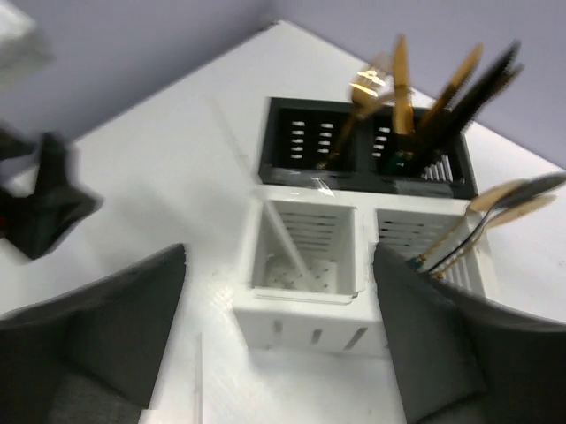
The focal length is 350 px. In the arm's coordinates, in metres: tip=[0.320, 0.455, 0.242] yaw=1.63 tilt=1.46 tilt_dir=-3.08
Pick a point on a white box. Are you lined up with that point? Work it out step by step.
White box: at (334, 318)
Going straight down, the gripper lands at: (284, 326)
Error right in the image ≈ 0.033 m
Error up in the image ≈ 0.001 m
Image right, in the arm's axes = (cos(yaw), sin(yaw)) = (cos(1.63), sin(1.63)) = (-0.059, 0.998)
Image up, in the arm's axes = (-sin(yaw), cos(yaw)) = (-0.998, -0.059)
Move = error right · image right + error up · image up = 0.033 · (-0.059, 0.998) + 0.001 · (-0.998, -0.059) = (-0.003, 0.033) m
New position = tip + move = (0.320, 0.455) + (-0.003, 0.033) = (0.317, 0.488) m
Distance to move = √((-0.003)² + 0.033²) = 0.033 m
Lined up (within 0.02 m)? 0.033 ≥ 0.02, so no
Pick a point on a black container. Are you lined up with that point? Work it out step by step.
Black container: at (289, 149)
Going straight down, the gripper lands at: (284, 326)
Error right in the image ≈ 0.002 m
Error up in the image ≈ 0.198 m
Image right, in the arm's axes = (cos(yaw), sin(yaw)) = (cos(1.63), sin(1.63)) = (-0.059, 0.998)
Image up, in the arm's axes = (-sin(yaw), cos(yaw)) = (-0.998, -0.059)
Move = error right · image right + error up · image up = 0.002 · (-0.059, 0.998) + 0.198 · (-0.998, -0.059) = (-0.198, -0.010) m
New position = tip + move = (0.320, 0.455) + (-0.198, -0.010) = (0.122, 0.445) m
Distance to move = √((-0.198)² + (-0.010)²) = 0.198 m
Lined up (within 0.02 m)? 0.198 ≥ 0.02, so no
